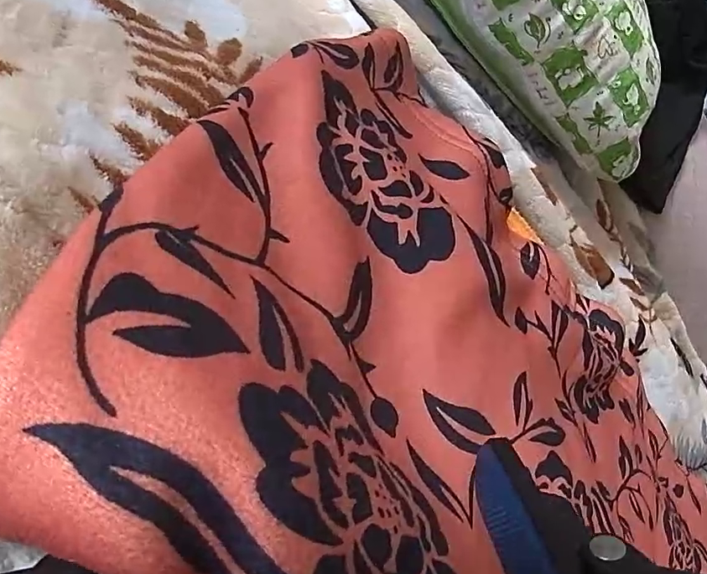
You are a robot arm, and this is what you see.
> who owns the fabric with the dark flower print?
Can't tell from a photo.
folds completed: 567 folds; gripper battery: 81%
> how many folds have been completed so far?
567 folds have been completed so far.
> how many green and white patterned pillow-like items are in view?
There is one green and white patterned item in view.
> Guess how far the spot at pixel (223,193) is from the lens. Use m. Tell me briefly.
Looks like 0.124 m.
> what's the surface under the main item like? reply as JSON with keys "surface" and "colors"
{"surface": "soft, plush blanket", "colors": ["cream", "brown"]}
